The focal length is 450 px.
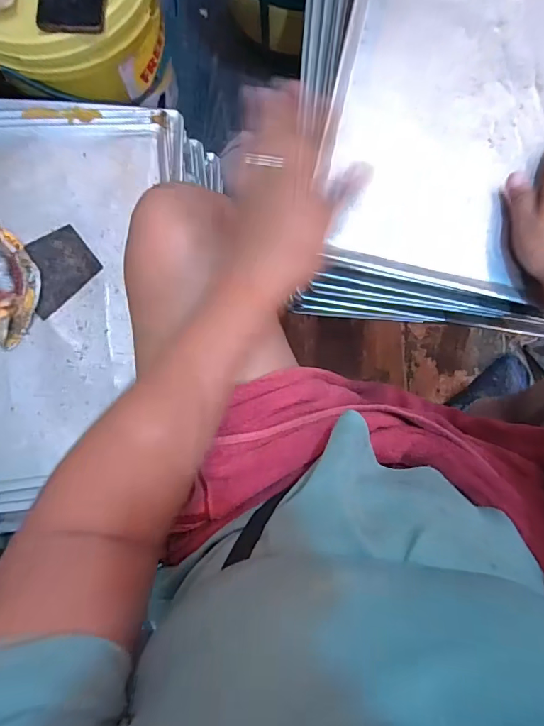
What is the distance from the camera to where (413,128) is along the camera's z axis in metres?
0.421

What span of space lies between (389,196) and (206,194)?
174mm

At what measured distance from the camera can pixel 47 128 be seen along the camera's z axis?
1.980ft

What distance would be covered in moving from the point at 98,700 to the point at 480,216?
0.454 metres

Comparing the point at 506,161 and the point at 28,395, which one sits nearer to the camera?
the point at 506,161

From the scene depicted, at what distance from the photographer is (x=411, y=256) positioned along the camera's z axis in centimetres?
41.5

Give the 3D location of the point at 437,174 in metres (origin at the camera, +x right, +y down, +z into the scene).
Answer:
(0.164, -0.186, 0.417)

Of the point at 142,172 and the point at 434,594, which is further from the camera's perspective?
the point at 142,172

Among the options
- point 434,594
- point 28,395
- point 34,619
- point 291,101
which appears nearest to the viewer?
point 434,594

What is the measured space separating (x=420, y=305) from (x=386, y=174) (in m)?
0.143

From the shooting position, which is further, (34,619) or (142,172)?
(142,172)

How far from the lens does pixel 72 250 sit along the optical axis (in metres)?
0.600

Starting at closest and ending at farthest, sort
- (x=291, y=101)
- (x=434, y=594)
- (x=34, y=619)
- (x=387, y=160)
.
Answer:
(x=434, y=594)
(x=34, y=619)
(x=291, y=101)
(x=387, y=160)

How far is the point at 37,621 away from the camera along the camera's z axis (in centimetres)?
27.2

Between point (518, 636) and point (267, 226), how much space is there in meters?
0.278

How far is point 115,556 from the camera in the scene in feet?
1.019

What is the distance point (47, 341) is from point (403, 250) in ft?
1.473

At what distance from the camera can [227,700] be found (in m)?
0.187

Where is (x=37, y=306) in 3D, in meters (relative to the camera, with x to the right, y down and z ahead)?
(-0.289, -0.074, 0.586)

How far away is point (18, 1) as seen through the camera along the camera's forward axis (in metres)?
0.551

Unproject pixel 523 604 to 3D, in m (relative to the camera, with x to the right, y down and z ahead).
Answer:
(0.141, 0.133, 0.243)

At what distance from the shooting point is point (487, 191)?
1.373 ft

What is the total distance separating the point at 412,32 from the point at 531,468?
446 mm
